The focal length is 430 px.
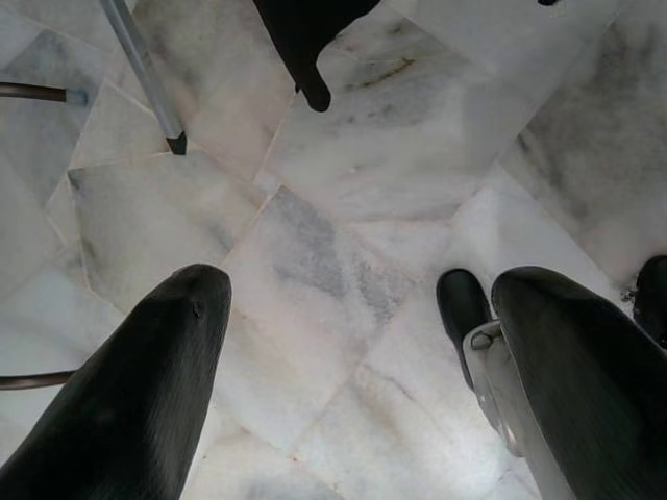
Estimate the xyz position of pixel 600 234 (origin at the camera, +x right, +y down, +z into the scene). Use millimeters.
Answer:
(373, -22, 600)

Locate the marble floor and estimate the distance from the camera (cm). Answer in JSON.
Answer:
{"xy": [343, 198], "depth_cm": 64.9}

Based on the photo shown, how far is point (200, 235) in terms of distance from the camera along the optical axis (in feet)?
2.24

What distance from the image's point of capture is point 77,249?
0.71m

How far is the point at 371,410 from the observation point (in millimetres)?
649

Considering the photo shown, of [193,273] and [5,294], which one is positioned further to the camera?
[5,294]

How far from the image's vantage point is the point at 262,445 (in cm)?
67.5

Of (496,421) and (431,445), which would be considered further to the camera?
(431,445)

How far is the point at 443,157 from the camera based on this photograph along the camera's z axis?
0.63 meters

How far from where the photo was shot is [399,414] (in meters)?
0.64

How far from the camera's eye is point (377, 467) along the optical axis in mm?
651

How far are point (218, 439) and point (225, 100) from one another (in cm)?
54.6

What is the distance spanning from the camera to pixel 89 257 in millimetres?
713

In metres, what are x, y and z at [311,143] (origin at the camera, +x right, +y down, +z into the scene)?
(-0.043, -0.165, 0.653)

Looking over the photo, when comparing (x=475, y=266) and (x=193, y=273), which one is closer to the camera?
(x=193, y=273)

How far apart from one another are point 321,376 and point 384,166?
339 mm

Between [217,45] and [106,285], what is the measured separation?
0.44 m

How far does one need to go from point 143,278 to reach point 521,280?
71.1 cm
